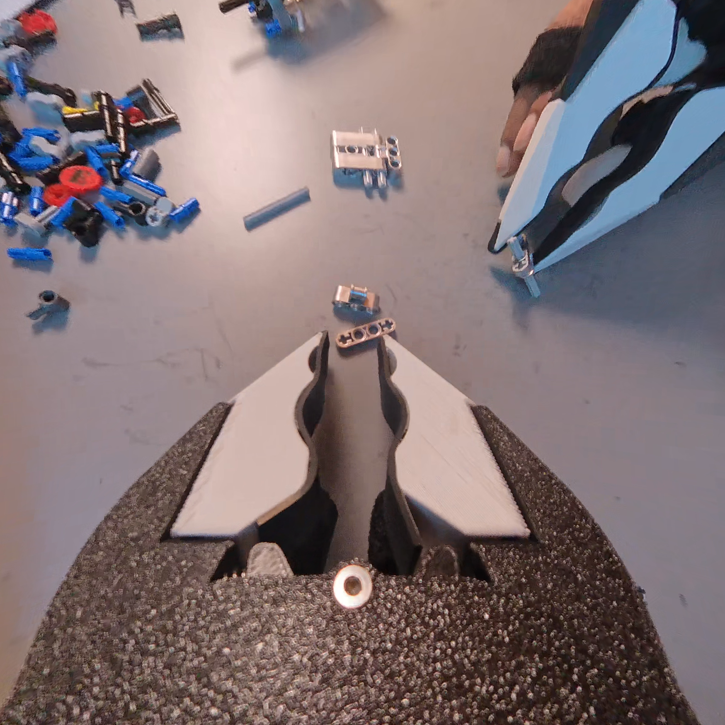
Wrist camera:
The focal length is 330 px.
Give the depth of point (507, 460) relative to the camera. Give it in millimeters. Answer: roughly 78 millimeters
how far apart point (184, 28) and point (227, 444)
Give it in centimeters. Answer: roughly 26.2 centimeters
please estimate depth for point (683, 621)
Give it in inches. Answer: roughly 6.0 inches
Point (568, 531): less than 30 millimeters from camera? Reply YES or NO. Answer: NO
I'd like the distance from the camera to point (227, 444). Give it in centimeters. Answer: roughly 8.1 centimeters
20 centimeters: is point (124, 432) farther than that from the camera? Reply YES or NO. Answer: NO
